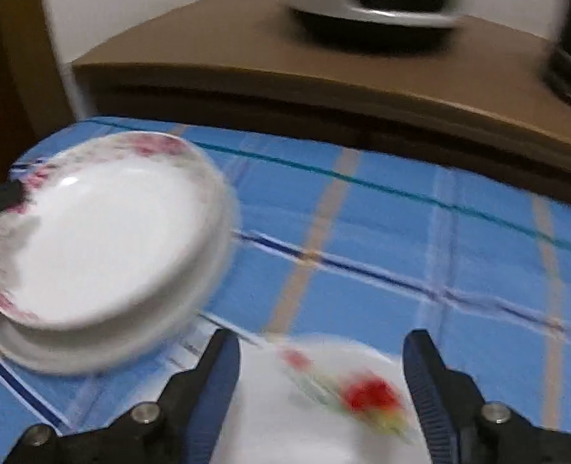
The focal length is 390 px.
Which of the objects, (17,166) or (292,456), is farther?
(17,166)

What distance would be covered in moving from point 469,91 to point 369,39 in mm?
112

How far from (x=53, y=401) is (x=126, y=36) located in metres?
0.464

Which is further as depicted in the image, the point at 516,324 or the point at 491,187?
the point at 491,187

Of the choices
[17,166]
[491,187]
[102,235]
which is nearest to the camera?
[102,235]

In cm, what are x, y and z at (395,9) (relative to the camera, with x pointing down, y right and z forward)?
(-21.0, 9.8, 30.7)

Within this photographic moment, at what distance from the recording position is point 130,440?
66 millimetres

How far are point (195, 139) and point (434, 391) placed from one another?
0.296 m

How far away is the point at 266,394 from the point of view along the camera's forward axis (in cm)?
15.7

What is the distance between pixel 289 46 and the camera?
1.229ft

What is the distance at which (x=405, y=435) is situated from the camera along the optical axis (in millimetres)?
140

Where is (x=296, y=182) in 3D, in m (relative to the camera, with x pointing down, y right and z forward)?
(-0.036, 0.008, 0.278)

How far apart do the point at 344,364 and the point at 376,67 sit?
28.2 cm

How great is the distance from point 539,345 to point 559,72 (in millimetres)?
304

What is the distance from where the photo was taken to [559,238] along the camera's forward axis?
23.0 centimetres

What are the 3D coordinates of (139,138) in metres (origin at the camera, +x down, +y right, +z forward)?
(-0.073, -0.115, 0.281)

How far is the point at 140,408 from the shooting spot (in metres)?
0.076

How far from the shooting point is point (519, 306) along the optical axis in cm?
19.4

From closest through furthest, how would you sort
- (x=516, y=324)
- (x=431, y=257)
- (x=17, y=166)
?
(x=516, y=324) < (x=431, y=257) < (x=17, y=166)

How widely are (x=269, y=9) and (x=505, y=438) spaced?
1.931 ft

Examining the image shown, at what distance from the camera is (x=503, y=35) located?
45.8 centimetres

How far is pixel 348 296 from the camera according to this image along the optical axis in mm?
210

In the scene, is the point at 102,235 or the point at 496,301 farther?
the point at 102,235
